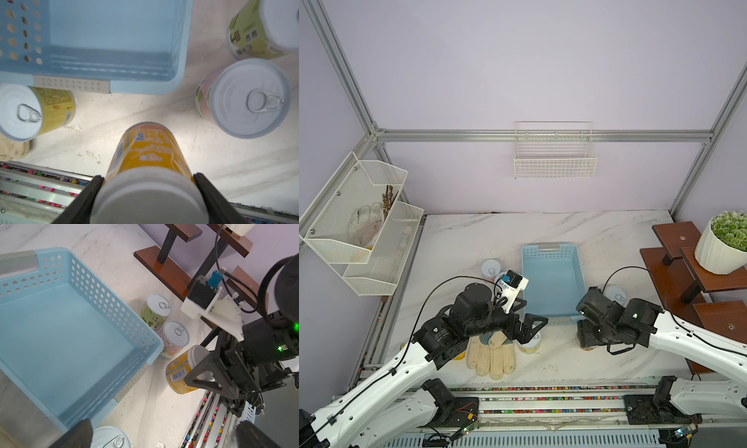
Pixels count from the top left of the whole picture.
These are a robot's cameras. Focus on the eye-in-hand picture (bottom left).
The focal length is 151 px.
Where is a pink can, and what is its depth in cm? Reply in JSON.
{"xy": [174, 339], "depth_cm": 37.1}
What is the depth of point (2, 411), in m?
0.223
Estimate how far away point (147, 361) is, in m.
0.277
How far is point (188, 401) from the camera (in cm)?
37.4
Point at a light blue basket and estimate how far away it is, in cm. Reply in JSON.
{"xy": [106, 304], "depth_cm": 34.8}
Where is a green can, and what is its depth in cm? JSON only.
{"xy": [157, 308], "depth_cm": 39.7}
